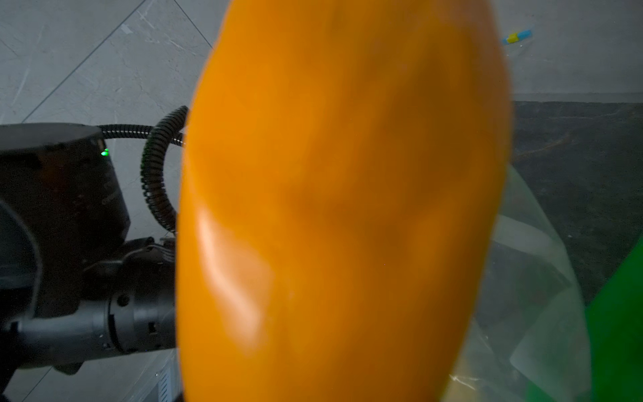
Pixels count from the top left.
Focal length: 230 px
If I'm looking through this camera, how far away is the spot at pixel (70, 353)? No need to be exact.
Approximately 11cm

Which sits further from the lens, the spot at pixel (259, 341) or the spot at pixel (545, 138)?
The spot at pixel (545, 138)

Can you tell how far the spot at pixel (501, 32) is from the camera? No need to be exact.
Approximately 35cm

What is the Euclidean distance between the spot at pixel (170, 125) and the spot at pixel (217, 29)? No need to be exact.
Approximately 38cm

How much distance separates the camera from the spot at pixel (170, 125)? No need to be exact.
Approximately 13cm

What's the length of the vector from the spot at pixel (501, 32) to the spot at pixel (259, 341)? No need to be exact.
Approximately 51cm

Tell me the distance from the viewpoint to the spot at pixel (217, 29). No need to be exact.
Approximately 41cm

